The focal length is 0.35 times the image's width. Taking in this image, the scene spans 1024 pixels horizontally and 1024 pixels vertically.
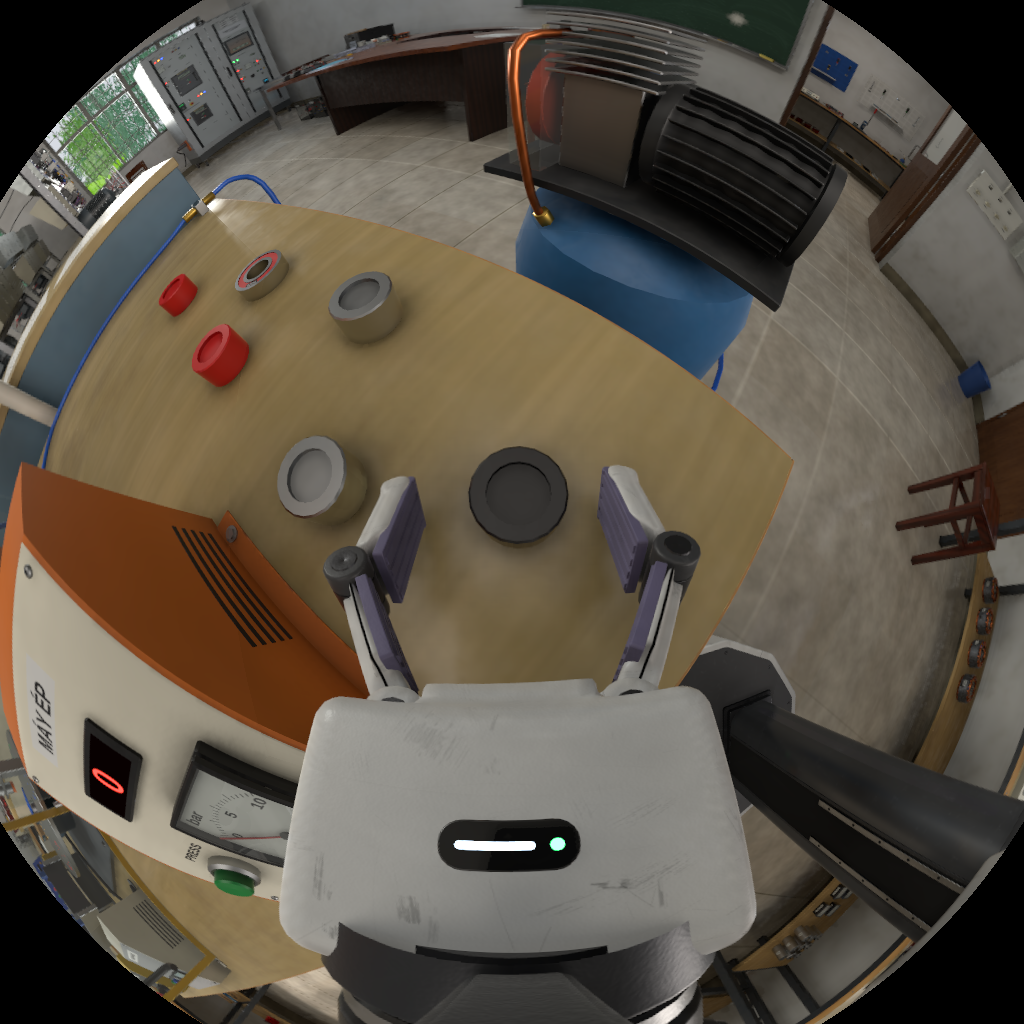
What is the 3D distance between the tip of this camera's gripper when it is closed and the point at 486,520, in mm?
11

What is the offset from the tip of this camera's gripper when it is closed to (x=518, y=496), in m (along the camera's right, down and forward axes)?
(0.003, -0.005, 0.008)

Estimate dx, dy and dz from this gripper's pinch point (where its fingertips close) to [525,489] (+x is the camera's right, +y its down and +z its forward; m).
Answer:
(0.006, -0.008, 0.008)

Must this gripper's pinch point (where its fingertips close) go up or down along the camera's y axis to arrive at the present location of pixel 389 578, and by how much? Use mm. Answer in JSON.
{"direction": "down", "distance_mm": 22}

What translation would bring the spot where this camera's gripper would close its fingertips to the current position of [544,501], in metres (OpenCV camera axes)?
(0.014, -0.003, 0.007)

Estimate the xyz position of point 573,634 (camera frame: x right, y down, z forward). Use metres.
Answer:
(0.028, 0.055, 0.155)

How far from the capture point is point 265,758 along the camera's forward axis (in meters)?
0.08

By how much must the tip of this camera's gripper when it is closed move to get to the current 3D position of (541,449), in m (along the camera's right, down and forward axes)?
(0.015, -0.029, 0.034)

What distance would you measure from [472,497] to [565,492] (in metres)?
0.04

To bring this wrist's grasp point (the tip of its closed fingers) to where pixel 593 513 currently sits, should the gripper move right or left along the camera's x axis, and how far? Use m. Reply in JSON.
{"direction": "right", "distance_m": 0.039}

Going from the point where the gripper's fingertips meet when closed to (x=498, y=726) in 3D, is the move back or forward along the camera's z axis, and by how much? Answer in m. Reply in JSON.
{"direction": "back", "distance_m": 0.088}

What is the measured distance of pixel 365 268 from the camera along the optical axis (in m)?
0.20

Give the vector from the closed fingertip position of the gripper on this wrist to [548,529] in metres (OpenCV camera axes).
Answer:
(0.015, 0.008, 0.002)

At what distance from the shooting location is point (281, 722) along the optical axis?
0.302 ft

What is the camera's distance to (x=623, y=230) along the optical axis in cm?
27.6

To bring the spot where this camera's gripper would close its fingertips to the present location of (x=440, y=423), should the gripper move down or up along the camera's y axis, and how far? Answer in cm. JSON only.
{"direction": "up", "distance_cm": 4.3}

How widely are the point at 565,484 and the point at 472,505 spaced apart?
3.8 cm

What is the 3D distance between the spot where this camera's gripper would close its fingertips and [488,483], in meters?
0.02

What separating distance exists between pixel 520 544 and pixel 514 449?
0.126 ft

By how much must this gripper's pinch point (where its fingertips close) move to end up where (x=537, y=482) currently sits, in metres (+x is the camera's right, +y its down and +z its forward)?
(0.011, -0.011, 0.008)
